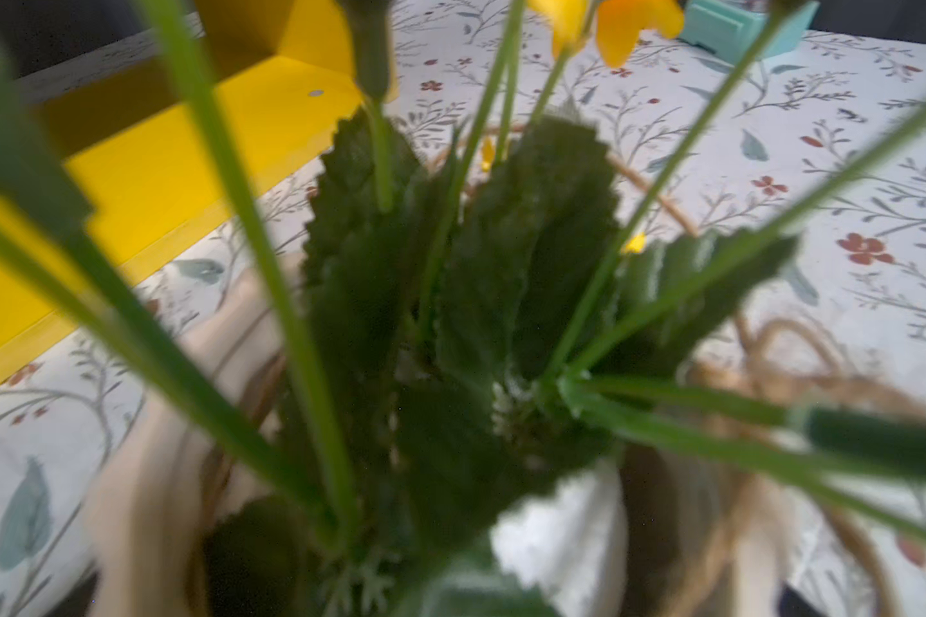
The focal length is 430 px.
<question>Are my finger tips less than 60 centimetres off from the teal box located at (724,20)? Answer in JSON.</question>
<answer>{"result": true}</answer>
